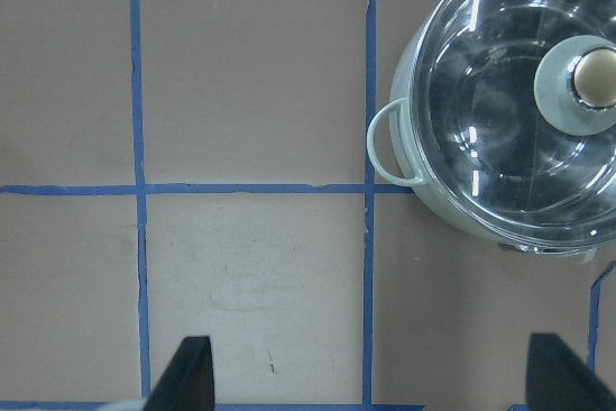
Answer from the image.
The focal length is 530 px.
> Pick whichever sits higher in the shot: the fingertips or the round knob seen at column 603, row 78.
the round knob seen at column 603, row 78
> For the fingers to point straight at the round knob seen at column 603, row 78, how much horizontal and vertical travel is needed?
16.1 centimetres right, then 9.2 centimetres up
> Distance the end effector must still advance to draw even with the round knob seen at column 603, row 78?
20.9 centimetres
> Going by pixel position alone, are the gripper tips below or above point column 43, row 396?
above
